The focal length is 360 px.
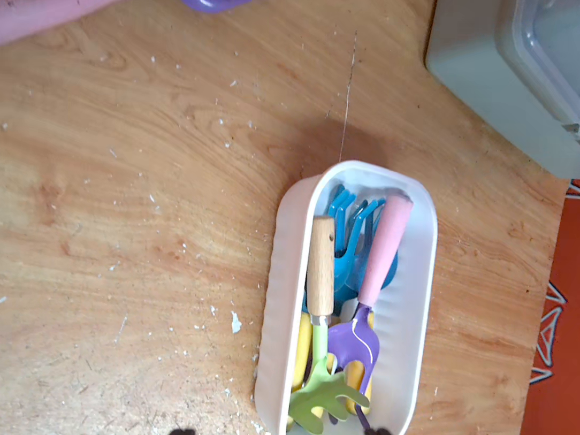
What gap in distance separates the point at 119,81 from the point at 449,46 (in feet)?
1.114

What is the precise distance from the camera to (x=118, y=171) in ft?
0.830

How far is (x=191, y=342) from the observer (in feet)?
0.938

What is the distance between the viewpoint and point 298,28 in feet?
1.114

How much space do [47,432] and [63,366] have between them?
42 mm

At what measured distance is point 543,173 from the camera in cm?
64.0

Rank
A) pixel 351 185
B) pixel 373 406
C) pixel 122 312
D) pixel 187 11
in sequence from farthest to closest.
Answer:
pixel 373 406
pixel 351 185
pixel 187 11
pixel 122 312

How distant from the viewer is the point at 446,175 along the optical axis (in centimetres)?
48.0

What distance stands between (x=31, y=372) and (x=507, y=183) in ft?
2.054

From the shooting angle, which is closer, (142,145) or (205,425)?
(142,145)

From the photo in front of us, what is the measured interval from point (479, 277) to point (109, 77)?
0.525 metres

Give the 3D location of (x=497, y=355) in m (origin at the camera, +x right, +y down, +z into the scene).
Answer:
(0.332, 0.208, 0.581)

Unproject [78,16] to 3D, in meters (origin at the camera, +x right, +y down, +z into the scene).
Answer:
(-0.133, -0.117, 0.227)

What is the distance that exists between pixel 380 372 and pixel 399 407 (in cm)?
3.7

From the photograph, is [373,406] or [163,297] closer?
[163,297]

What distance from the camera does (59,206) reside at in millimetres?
232

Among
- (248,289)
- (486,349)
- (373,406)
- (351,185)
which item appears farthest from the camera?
(486,349)

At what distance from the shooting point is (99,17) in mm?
246

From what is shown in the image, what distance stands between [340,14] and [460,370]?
467 millimetres

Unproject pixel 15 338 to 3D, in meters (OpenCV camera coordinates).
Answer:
(-0.176, 0.073, 0.218)

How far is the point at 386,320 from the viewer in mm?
386

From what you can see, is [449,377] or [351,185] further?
[449,377]

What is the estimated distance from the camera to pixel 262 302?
1.072 ft
